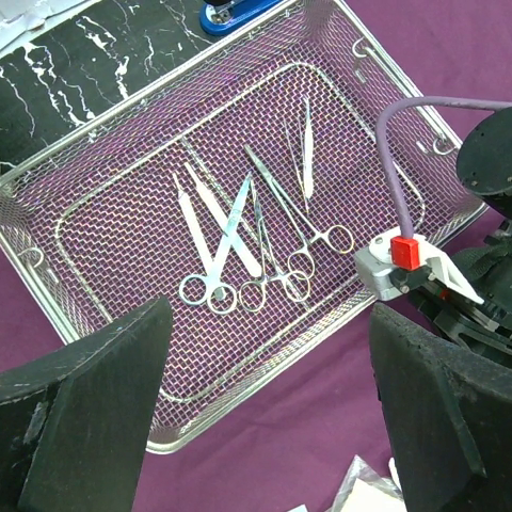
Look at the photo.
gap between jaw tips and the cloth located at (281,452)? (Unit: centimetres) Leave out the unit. 26.6
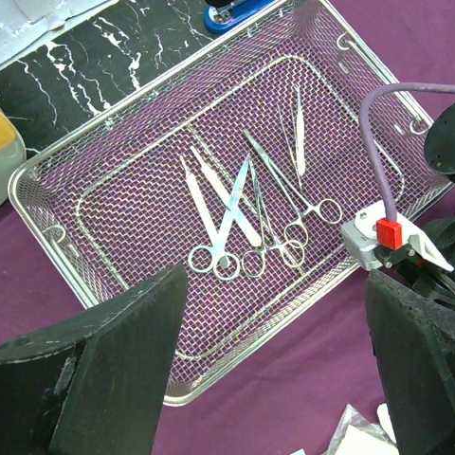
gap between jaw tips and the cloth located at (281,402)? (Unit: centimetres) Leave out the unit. 26.6
